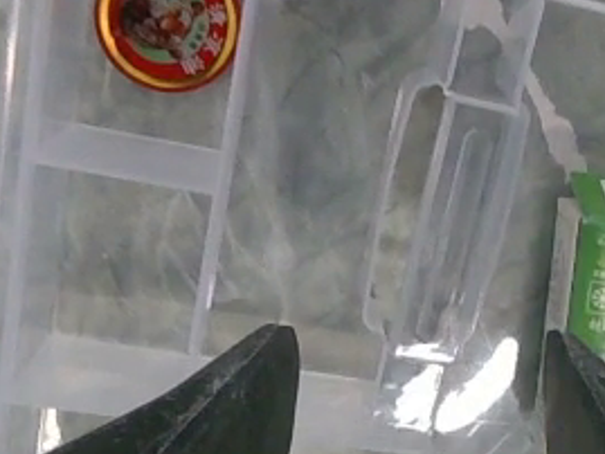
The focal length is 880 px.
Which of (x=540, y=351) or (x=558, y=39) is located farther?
(x=540, y=351)

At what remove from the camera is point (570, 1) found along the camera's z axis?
16.9 centimetres

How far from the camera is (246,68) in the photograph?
0.574 feet

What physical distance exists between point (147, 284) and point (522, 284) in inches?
3.12

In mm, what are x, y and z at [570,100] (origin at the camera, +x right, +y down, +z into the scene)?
(55, -26, 175)

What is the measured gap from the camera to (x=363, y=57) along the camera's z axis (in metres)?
0.174

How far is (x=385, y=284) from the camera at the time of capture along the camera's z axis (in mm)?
188

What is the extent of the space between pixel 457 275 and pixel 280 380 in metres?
0.064

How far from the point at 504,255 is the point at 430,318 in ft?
0.070

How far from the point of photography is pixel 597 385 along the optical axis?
10.6cm

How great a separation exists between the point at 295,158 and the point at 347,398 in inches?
2.19

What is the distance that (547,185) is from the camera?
0.180 metres

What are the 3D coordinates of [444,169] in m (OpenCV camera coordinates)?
(0.029, -0.012, 0.180)

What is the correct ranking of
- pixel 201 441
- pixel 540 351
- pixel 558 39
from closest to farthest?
pixel 201 441 < pixel 558 39 < pixel 540 351

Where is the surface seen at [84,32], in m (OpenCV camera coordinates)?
(-0.040, -0.036, 0.174)

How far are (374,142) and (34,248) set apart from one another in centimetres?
7.1

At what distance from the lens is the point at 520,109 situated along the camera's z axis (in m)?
0.176

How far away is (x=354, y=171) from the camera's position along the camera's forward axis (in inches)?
7.12

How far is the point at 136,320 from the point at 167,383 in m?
0.016

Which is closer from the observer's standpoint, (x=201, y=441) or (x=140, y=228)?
(x=201, y=441)

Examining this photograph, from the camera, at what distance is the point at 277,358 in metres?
0.133

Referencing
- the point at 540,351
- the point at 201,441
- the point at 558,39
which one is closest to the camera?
the point at 201,441
